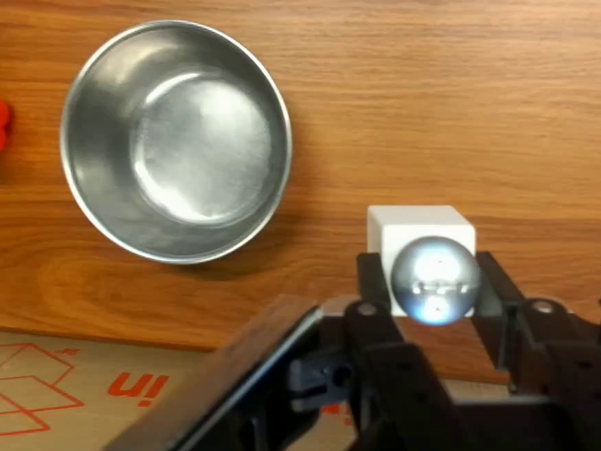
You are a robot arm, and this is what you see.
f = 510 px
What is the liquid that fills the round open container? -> The round open container holds no liquid, as it is empty.
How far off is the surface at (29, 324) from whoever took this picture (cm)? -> 33.8 centimetres
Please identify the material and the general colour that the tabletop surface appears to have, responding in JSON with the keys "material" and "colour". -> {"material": "wood", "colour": "brown"}
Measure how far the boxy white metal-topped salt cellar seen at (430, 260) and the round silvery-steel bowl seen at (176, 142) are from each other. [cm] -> 20.1 centimetres
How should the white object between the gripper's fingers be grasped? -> Gently, by its opposite sides, keeping it upright.
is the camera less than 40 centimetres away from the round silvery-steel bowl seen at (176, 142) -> yes
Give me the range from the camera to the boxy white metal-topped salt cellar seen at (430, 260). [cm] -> 14.8 centimetres
